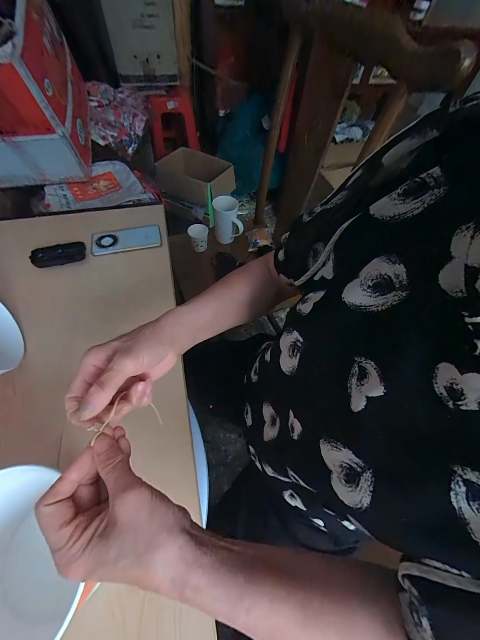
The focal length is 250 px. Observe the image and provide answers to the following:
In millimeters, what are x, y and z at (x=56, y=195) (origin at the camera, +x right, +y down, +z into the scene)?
(-711, -483, 976)

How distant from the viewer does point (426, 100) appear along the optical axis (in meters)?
0.449

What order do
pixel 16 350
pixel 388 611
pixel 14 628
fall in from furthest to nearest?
pixel 16 350, pixel 14 628, pixel 388 611

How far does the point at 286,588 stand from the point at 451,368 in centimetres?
21.1

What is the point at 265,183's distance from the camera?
93.0 centimetres

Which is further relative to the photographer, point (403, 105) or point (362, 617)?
point (403, 105)

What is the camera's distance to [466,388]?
0.152m

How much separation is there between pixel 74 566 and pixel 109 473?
0.188ft

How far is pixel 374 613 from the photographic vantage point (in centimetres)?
20.6

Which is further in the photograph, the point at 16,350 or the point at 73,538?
the point at 16,350

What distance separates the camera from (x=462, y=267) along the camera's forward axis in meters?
0.164

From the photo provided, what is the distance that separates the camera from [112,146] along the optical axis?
3.812 ft

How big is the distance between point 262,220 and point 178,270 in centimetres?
42.7

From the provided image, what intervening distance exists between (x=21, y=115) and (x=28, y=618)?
1.135 meters

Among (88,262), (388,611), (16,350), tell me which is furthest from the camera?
(88,262)

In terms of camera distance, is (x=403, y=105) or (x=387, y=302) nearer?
(x=387, y=302)

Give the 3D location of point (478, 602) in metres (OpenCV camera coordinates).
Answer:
(0.148, 0.175, 0.156)

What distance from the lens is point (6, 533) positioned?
0.273 meters

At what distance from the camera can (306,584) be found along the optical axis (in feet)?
0.688

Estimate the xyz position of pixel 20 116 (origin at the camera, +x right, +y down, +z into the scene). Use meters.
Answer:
(-0.662, -0.614, 0.760)

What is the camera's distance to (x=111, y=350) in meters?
0.267

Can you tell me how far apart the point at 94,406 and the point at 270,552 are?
8.29 inches

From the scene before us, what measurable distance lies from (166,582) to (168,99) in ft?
7.873
